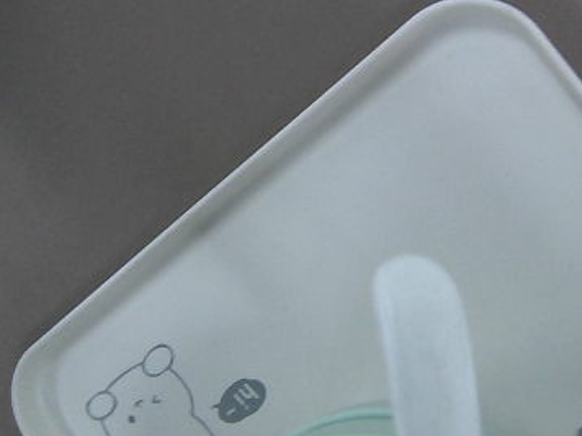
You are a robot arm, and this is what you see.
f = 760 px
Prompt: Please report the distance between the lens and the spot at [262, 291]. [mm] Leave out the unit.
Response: 334

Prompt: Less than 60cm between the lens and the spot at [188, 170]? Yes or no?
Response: Yes.

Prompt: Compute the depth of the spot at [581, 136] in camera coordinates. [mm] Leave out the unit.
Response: 272

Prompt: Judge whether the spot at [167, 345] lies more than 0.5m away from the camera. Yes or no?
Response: No.

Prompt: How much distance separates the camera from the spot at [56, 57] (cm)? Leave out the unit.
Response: 36.4

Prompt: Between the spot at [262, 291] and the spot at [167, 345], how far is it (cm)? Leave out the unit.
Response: 5.6

